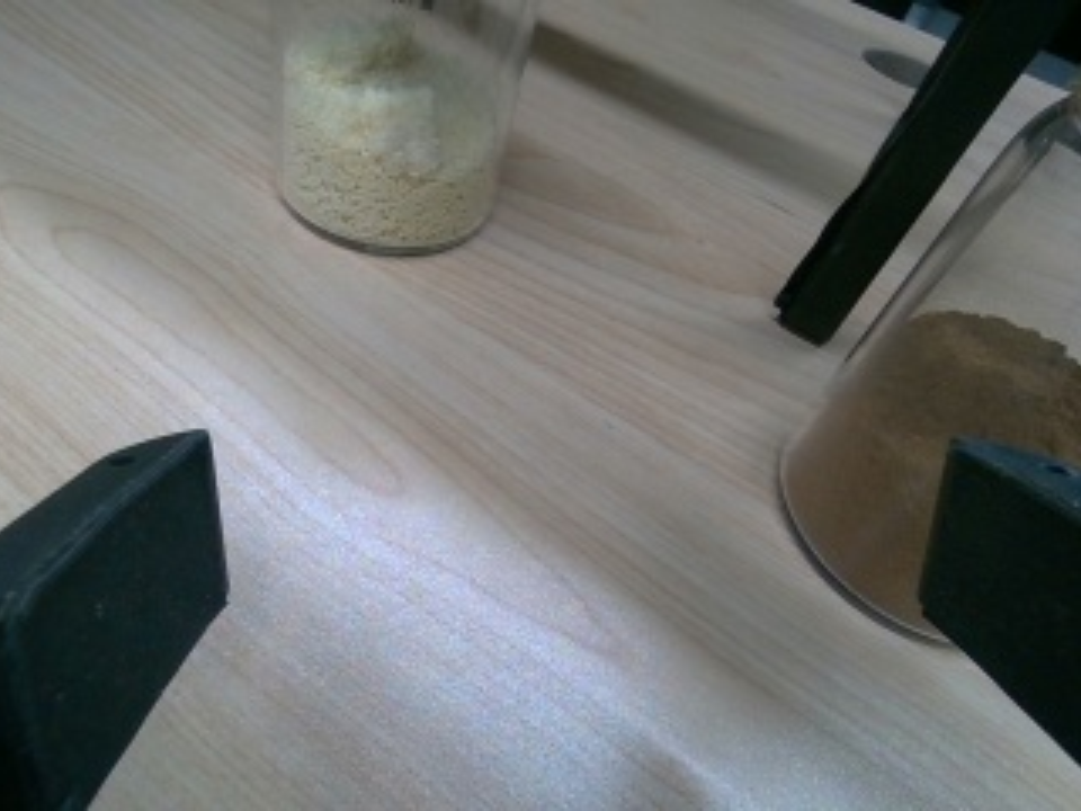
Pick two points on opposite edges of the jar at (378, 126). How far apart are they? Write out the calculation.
Actual size ≈ 5.4 cm
Edges: (278, 126), (508, 126)
Size in the image = 508 - 278 = 230 px
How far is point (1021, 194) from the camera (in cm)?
10.5
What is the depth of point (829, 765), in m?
0.12
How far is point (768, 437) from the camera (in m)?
0.17
